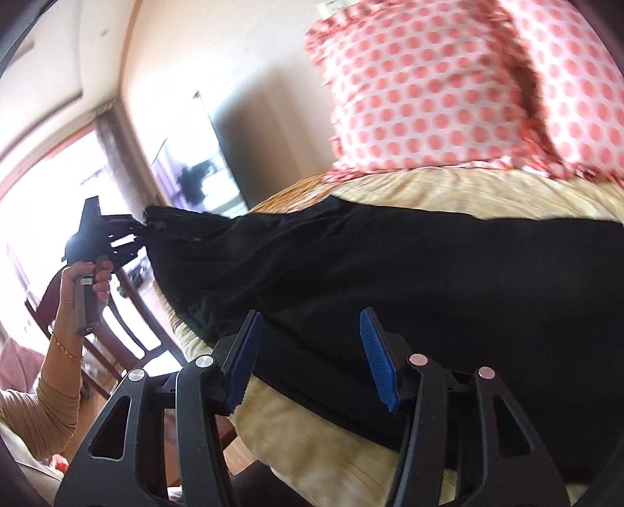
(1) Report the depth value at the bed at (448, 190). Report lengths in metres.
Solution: 0.297 metres
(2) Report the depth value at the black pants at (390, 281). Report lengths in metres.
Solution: 0.181 metres
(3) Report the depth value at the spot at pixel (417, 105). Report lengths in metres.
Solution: 0.357 metres
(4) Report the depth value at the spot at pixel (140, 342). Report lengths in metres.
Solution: 0.614 metres
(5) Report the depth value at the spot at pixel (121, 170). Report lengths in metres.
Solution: 2.382 metres
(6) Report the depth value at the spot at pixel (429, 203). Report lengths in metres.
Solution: 0.288 metres
